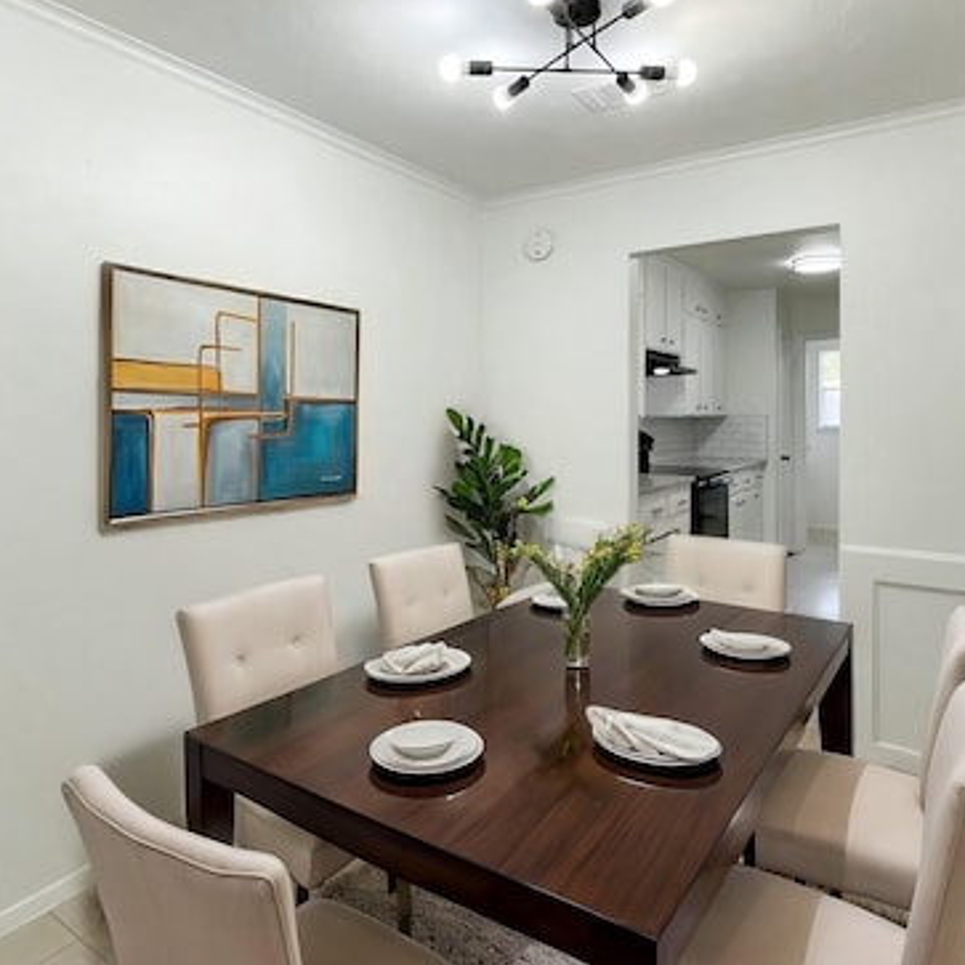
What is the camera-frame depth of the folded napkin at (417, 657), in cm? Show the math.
Edges: (379, 660), (445, 651)
True span across the view ~ 16.5 cm
Apparent span = sqrt((445 - 379)**2 + (660 - 651)**2) = 67 px
Focal length ~ 740 px
Depth = focal length * true span / apparent span = 740 * 16.5 / 67 = 182.2 cm
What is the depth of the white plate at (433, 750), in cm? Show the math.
Edges: (368, 750), (484, 750)
True span across the view ~ 21.2 cm
Apparent span = 484 - 368 = 116 px
Depth = focal length * true span / apparent span = 740 * 21.2 / 116 = 135.2 cm
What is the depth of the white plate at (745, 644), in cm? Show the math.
Edges: (699, 642), (792, 652)
True span across the view ~ 24.3 cm
Apparent span = sqrt((792 - 699)**2 + (652 - 642)**2) = 94 px
Depth = focal length * true span / apparent span = 740 * 24.3 / 94 = 191.3 cm
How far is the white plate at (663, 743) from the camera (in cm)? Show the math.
Edges: (591, 732), (721, 752)
True span across the view ~ 23.8 cm
Apparent span = sqrt((721 - 591)**2 + (752 - 732)**2) = 132 px
Depth = focal length * true span / apparent span = 740 * 23.8 / 132 = 133.4 cm
